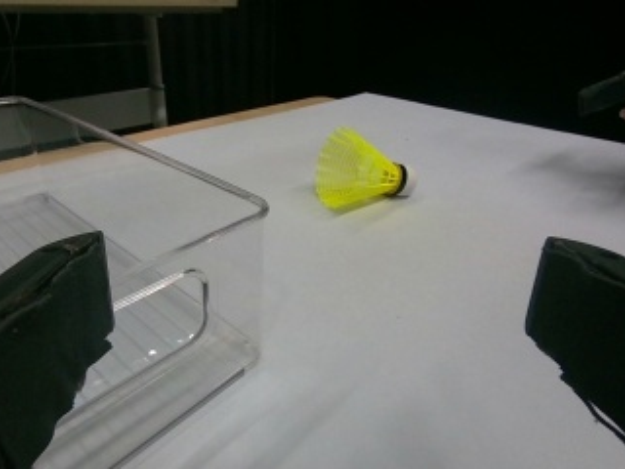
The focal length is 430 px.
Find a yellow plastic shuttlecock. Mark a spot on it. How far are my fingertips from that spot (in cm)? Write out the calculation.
Where the fingertips would meet: pixel (315, 263), depth: about 11.4 cm
Yellow plastic shuttlecock: pixel (360, 176), depth: about 32.5 cm
Ahead = object depth - fingertip depth = 32.5 - 11.4 = 21.1 cm
Right of the fingertips: about 5.2 cm
Down from the fingertips: about -5.2 cm
Distance = sqrt(ahead^2 + right^2 + down^2) = sqrt(21.1^2 + 5.2^2 + (-5.2)^2) = 22.3 cm
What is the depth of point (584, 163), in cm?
45.6
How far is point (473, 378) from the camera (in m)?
0.195
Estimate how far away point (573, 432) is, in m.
0.172
